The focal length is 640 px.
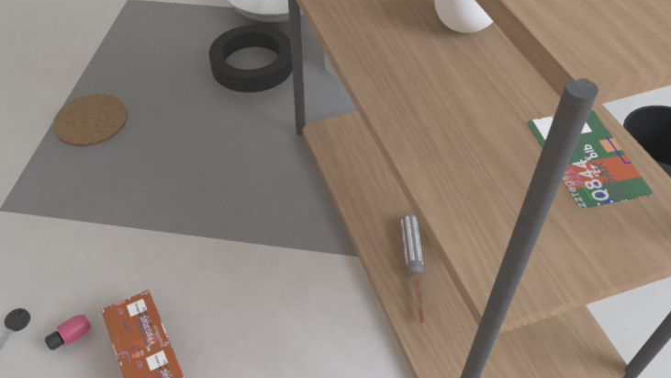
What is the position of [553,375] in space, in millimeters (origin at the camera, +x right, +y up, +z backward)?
(186, -159, -556)

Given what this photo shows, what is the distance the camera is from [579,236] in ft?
1.388

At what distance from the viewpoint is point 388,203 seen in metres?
0.676

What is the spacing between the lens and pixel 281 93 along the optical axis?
805 mm

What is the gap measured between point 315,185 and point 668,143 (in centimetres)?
35.8

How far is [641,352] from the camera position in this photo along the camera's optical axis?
20.89 inches

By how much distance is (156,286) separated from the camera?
62.4 centimetres

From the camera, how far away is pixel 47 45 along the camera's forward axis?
86.9 cm

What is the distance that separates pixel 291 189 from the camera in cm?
70.4

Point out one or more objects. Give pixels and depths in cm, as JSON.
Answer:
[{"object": "card", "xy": [597, 166], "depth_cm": 46.1}, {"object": "key", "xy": [12, 326], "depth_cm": 59.2}, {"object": "screwdriver", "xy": [413, 255], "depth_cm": 61.6}]

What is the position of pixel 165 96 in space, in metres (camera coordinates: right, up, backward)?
(-0.214, 0.117, -0.802)

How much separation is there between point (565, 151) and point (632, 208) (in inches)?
8.40

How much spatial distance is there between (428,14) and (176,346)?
0.377 metres

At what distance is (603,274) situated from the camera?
40.5 cm

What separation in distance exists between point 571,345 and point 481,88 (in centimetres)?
24.2
